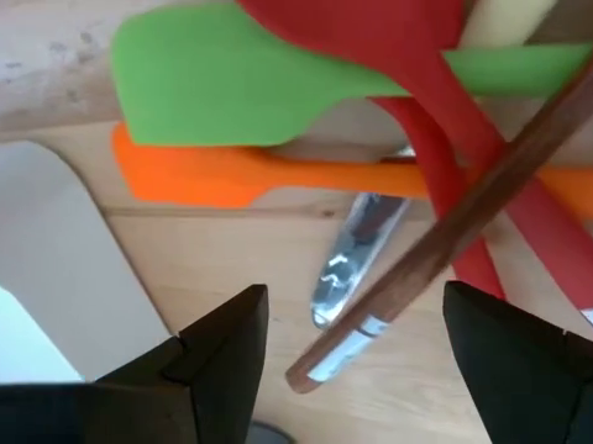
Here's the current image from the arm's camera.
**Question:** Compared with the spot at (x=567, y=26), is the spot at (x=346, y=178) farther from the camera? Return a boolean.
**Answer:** true

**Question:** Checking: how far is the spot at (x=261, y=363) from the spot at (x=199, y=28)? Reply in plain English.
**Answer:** Best guess: 3.4 inches.

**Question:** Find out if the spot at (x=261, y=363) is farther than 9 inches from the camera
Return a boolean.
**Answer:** false

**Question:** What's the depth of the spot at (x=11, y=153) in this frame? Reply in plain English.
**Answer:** That's 7.0 inches.

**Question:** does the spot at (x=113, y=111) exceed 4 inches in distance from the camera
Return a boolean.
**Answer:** true

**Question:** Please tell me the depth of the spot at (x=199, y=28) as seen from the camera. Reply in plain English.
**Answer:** 4.2 inches, roughly.

